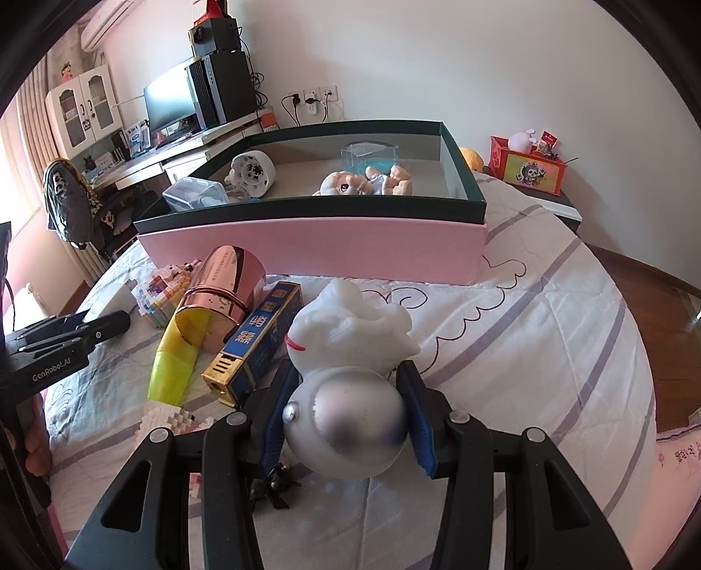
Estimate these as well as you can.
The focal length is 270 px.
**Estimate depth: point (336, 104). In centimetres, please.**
About 105.7 cm

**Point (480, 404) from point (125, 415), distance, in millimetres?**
About 207 mm

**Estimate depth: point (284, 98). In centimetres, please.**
About 107.2 cm

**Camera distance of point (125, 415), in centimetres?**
About 11.9 cm

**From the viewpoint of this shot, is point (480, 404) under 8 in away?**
Yep

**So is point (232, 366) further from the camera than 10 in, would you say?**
Nope

